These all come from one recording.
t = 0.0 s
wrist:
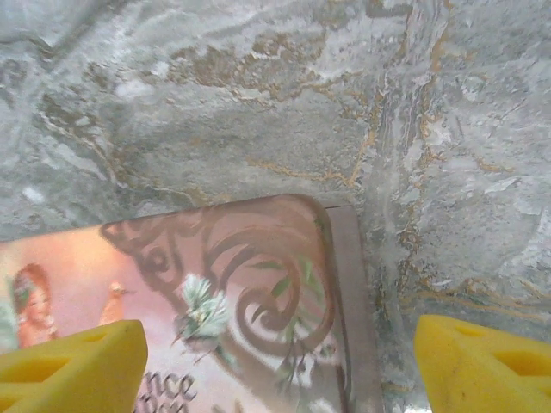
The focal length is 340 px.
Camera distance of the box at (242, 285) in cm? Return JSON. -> {"result_cm": 13.4}
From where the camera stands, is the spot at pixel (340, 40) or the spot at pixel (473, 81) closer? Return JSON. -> {"result": "spot at pixel (473, 81)"}
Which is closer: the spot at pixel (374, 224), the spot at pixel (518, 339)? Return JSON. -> {"result": "spot at pixel (518, 339)"}
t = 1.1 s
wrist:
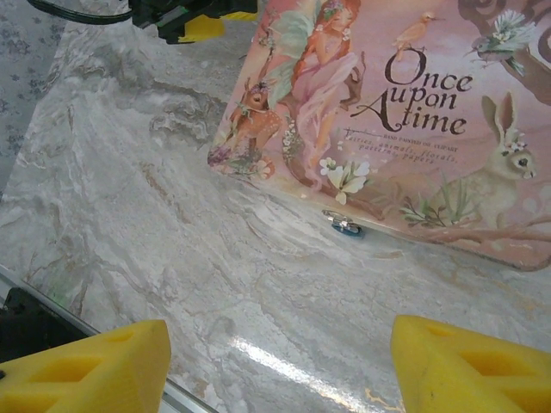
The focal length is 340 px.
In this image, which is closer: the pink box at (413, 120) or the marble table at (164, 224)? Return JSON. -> {"result": "pink box"}
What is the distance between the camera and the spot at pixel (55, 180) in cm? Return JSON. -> {"result_cm": 52.1}
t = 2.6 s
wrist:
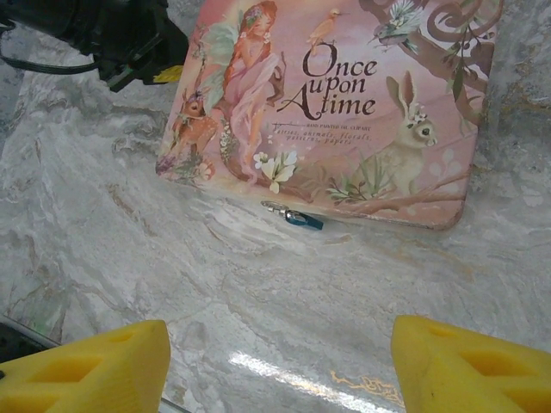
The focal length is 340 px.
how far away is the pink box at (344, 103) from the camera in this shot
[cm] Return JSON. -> {"result_cm": 23.2}
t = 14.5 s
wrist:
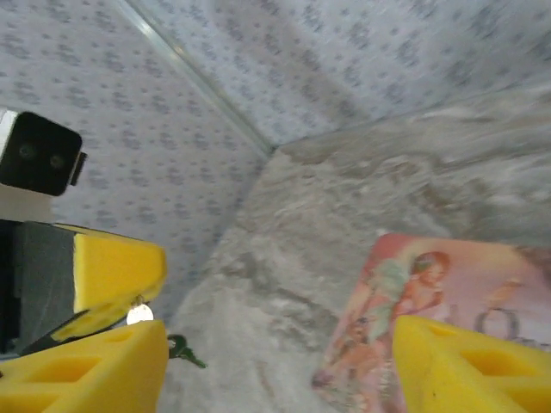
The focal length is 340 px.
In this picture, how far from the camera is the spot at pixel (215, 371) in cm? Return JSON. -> {"result_cm": 54.3}
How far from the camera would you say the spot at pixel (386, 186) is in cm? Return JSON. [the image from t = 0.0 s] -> {"result_cm": 19.2}
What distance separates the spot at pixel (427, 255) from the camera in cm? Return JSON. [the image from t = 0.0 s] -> {"result_cm": 18.4}
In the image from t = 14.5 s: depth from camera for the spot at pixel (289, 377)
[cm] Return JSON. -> {"result_cm": 44.2}
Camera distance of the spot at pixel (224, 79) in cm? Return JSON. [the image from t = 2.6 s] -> {"result_cm": 28.2}
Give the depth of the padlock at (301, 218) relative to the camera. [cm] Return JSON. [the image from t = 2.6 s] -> {"result_cm": 29.1}
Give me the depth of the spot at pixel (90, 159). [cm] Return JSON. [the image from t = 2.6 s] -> {"result_cm": 48.3}
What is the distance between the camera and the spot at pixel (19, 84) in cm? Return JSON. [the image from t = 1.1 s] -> {"result_cm": 62.9}
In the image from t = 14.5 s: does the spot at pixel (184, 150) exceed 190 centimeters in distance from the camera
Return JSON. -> {"result": false}
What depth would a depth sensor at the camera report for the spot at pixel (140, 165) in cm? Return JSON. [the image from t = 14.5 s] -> {"result_cm": 77.7}
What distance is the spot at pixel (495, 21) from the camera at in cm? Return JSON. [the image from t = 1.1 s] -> {"result_cm": 20.8}
